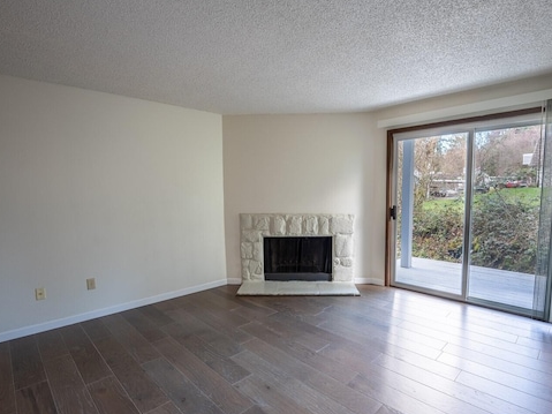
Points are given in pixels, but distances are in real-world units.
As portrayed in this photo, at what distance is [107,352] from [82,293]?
931 millimetres

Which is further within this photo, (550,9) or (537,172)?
(537,172)

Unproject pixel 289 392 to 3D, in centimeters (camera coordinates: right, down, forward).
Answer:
(10, 120, 183)

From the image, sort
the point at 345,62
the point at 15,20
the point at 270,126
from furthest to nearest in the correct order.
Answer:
the point at 270,126 > the point at 345,62 > the point at 15,20

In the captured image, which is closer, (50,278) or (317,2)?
(317,2)

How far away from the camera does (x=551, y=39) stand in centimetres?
197

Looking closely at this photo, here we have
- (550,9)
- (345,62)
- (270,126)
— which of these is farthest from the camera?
(270,126)

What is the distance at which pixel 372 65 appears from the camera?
2.47m

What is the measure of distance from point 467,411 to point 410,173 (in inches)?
108

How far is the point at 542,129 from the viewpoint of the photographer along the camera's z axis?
2.63 meters

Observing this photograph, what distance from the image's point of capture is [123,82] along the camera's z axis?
9.69ft

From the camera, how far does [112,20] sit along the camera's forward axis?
76.2 inches

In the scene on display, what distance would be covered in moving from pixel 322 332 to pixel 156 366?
1382 millimetres

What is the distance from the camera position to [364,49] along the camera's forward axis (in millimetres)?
2201

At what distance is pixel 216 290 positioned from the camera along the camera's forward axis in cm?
396

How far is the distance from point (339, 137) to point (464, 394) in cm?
311

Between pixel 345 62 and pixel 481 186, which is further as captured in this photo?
pixel 481 186

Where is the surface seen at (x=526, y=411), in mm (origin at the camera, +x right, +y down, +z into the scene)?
(1458, 1188, 1550)

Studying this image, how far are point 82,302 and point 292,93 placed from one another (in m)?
3.06

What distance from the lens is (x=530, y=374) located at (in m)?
1.87

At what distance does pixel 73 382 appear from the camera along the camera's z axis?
6.78ft

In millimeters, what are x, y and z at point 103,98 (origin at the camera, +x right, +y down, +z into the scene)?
(-1757, -1102, 3218)

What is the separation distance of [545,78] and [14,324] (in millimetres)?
5315
